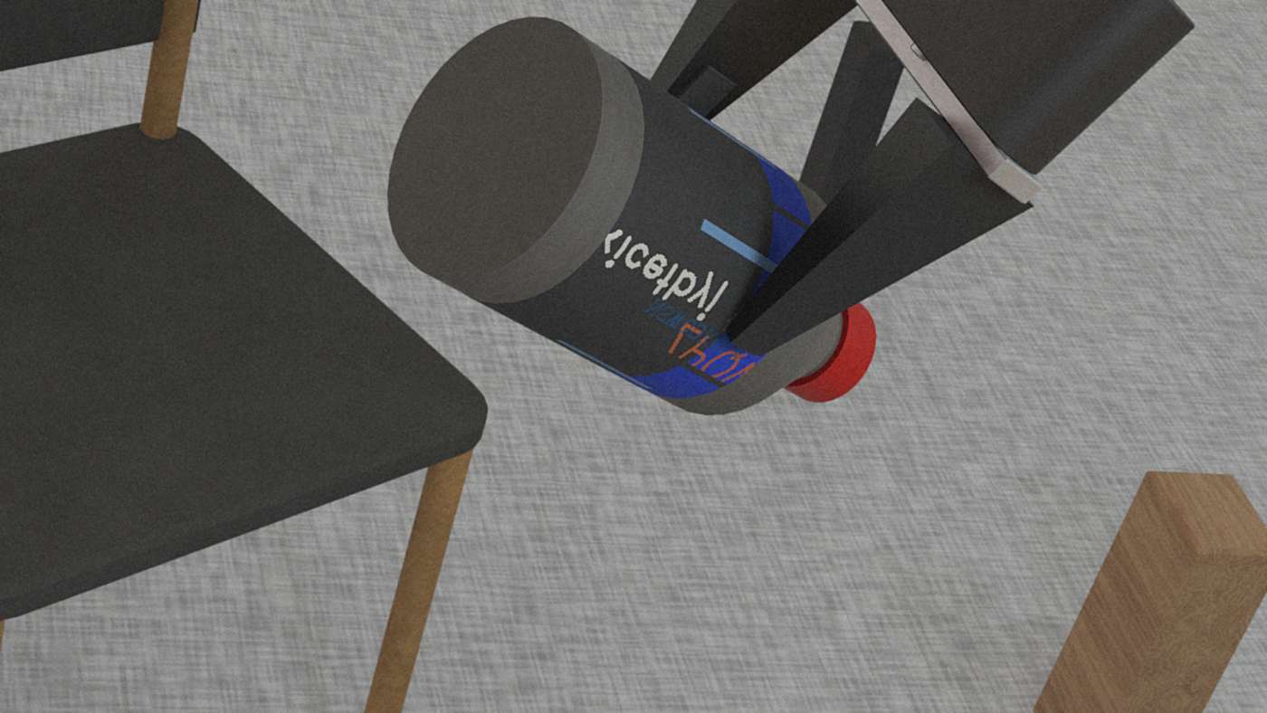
- the bottle width estimate: 2.5 in
- sensor-to-bottle distance: 21.4 in
